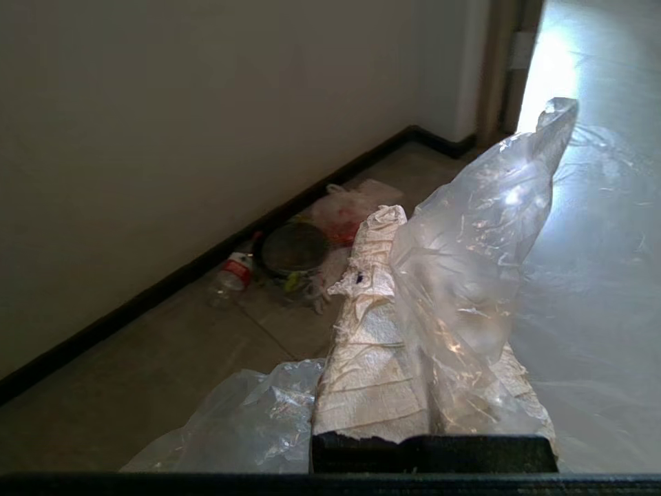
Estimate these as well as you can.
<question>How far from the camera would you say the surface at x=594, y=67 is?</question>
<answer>66.3 inches.</answer>
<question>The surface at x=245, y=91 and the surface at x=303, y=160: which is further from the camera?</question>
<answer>The surface at x=303, y=160.</answer>
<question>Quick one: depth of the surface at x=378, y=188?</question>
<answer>48.5 inches.</answer>
